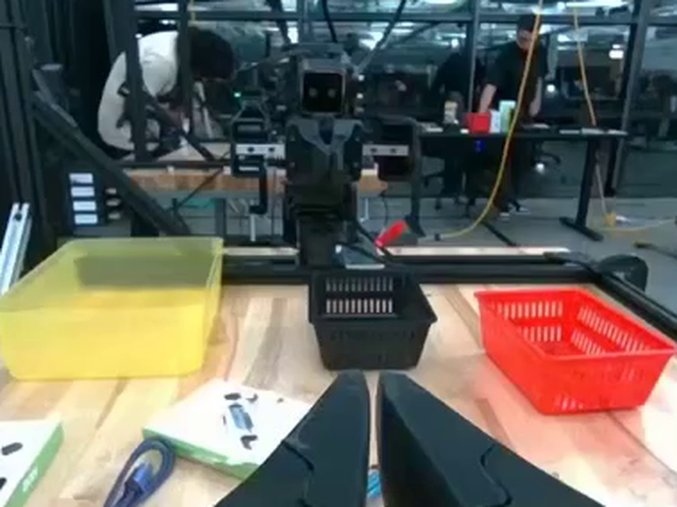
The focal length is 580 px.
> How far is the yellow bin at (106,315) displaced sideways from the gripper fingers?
Left: 19.5 cm.
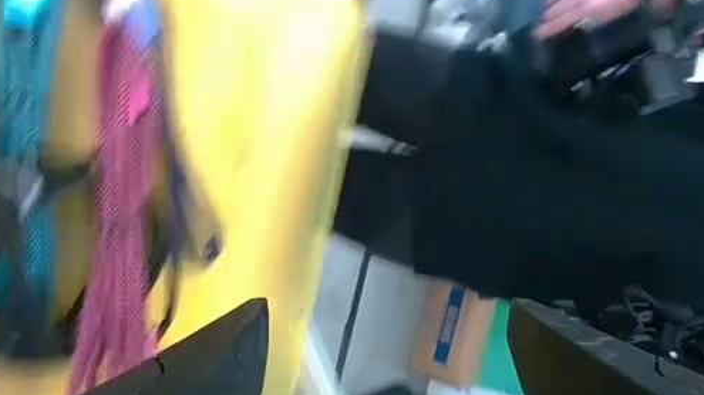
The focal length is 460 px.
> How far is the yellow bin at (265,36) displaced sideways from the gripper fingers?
Left: 6.0 cm.
